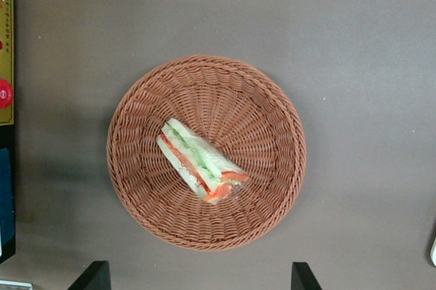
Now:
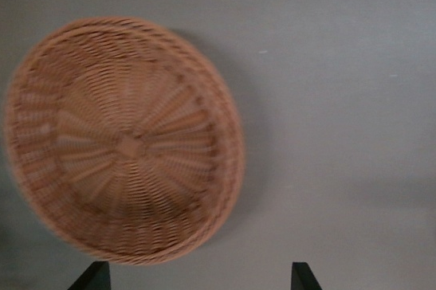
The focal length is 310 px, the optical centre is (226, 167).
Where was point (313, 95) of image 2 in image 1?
[354, 136]
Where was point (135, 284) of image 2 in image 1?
[182, 267]
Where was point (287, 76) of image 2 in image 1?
[338, 119]
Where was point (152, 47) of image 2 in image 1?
[247, 83]
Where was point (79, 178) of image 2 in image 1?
[156, 173]
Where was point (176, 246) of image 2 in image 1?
[236, 238]
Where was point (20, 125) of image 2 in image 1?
[123, 125]
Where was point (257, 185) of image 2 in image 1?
[299, 197]
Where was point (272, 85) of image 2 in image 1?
[326, 124]
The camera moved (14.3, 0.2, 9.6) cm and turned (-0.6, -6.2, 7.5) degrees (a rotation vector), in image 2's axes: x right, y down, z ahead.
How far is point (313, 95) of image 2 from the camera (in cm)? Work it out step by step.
Same point in image 1: (354, 136)
Lens distortion: small
With the camera's turn undone = (354, 136) rotated by (0.6, 6.2, -7.5) degrees = (390, 111)
Disparity in x = 390 - 313 = 77 px
Pixels from centre = 390 - 226 = 164 px
Depth = (focal length * move right - pixels from centre * move ahead) / disparity = (310 * 14.3 - 164 * 9.6) / 77 = (4433 - 1574.4) / 77 = 2858.6 / 77 = 37.1 cm
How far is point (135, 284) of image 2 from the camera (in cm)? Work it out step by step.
Same point in image 1: (182, 267)
Lens distortion: small
With the camera's turn undone = (182, 267) rotated by (0.6, 6.2, -7.5) degrees = (229, 265)
Disparity in x = 229 - 135 = 94 px
Pixels from centre = 229 - 226 = 3 px
Depth = (focal length * move right - pixels from centre * move ahead) / disparity = (310 * 14.3 - 3 * 9.6) / 94 = (4433 - 28.8) / 94 = 4404.2 / 94 = 46.9 cm
